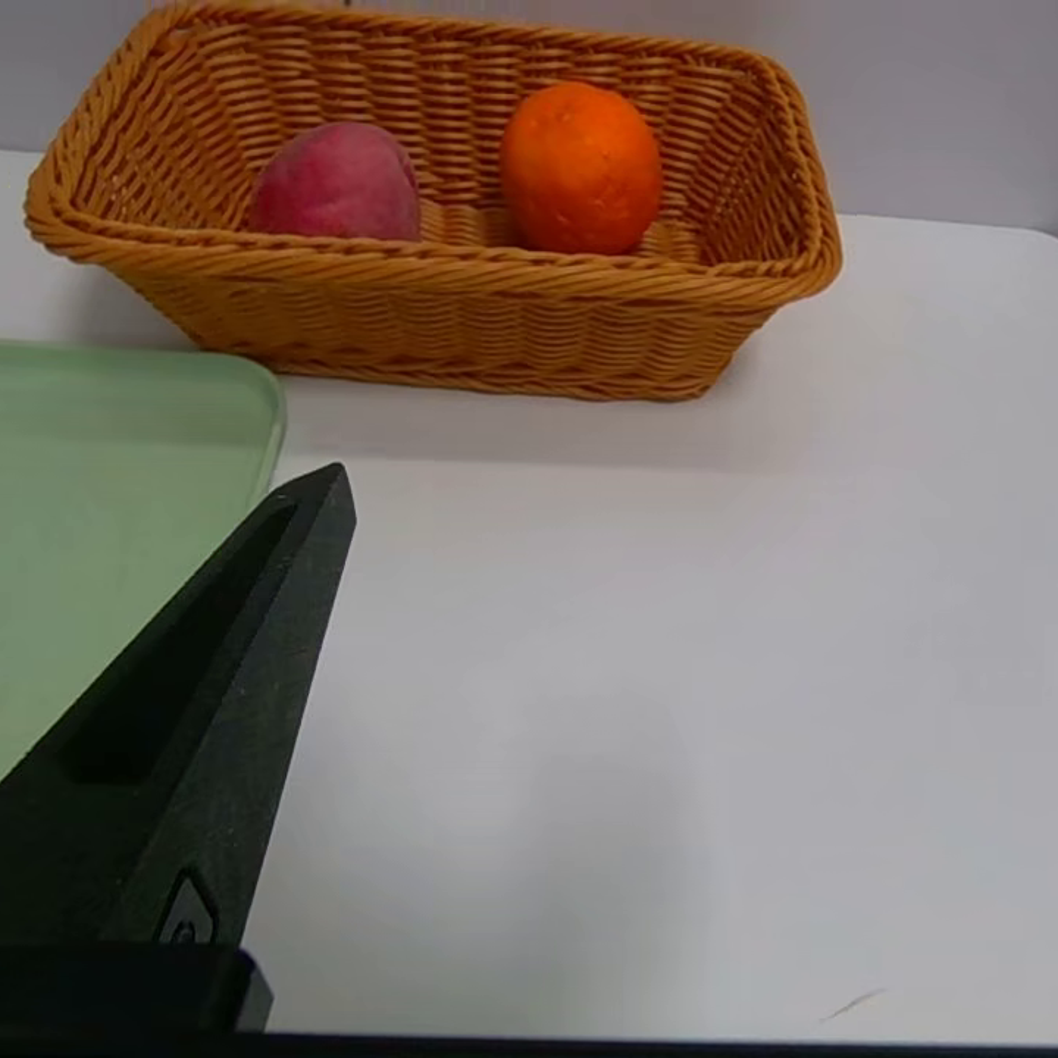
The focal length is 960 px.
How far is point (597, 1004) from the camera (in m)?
0.26
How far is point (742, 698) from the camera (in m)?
0.33
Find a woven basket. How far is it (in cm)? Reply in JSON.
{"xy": [462, 310], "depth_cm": 35.9}
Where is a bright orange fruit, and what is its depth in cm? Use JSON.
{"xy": [579, 156], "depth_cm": 40.2}
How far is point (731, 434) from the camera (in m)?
0.42
